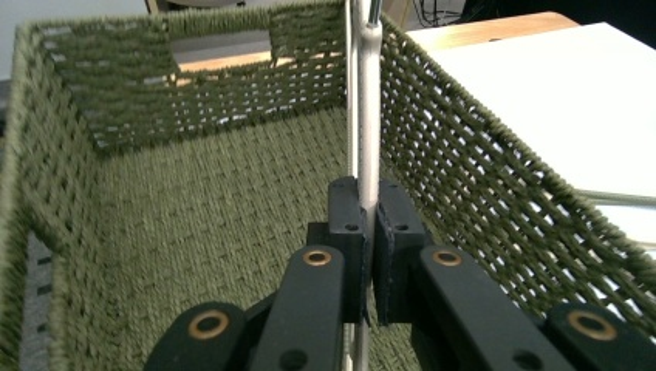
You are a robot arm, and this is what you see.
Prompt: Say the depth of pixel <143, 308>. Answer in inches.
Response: 8.8

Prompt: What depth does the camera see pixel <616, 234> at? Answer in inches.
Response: 6.4

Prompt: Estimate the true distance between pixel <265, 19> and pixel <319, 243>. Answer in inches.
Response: 9.7

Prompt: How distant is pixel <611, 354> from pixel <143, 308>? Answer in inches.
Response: 9.7

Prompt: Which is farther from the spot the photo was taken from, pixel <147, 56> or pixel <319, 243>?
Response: pixel <147, 56>

